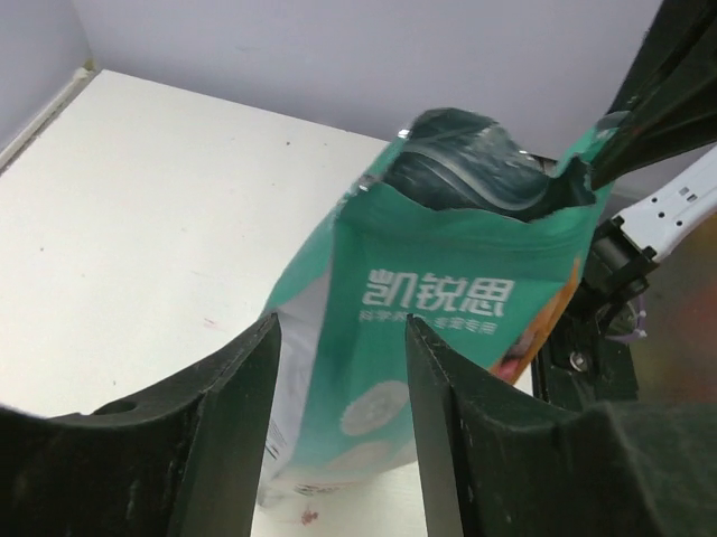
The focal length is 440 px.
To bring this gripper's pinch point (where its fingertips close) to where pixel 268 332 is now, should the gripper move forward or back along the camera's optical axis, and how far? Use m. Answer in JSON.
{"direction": "back", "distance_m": 0.019}

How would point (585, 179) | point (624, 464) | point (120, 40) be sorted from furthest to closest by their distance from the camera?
point (120, 40) → point (585, 179) → point (624, 464)

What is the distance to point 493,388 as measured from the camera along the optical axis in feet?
0.288

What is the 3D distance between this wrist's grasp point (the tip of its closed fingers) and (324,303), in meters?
0.015

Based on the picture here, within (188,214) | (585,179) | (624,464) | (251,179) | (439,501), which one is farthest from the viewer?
(251,179)

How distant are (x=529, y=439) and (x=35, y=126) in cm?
77.1

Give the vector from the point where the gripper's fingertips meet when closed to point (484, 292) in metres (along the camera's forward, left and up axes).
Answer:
(0.023, -0.055, 0.011)

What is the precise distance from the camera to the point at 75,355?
17.47 inches

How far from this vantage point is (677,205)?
0.450 m

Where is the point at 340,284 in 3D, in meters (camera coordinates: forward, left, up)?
(0.155, 0.008, -0.004)

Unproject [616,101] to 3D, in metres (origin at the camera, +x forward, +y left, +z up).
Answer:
(0.208, -0.122, 0.083)

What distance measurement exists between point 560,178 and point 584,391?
0.471 metres

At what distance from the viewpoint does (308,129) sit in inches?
28.20

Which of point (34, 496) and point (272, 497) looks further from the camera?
point (272, 497)

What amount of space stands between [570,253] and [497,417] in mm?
115

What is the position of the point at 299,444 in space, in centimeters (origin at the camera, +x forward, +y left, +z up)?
(23.0, 3.3, -9.0)

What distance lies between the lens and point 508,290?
0.567ft

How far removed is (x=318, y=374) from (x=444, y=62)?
0.615 m

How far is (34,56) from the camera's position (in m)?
0.605

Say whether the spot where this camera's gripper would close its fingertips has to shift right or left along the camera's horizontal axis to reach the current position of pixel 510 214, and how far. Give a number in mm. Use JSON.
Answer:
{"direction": "right", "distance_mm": 56}

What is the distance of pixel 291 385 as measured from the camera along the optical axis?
202 mm

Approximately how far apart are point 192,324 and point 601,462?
49.8cm

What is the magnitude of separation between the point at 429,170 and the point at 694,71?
13.8 cm

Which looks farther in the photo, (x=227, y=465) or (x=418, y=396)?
(x=418, y=396)

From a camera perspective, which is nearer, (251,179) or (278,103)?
(251,179)

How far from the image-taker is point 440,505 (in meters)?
0.087

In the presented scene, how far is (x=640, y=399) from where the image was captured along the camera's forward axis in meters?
0.542
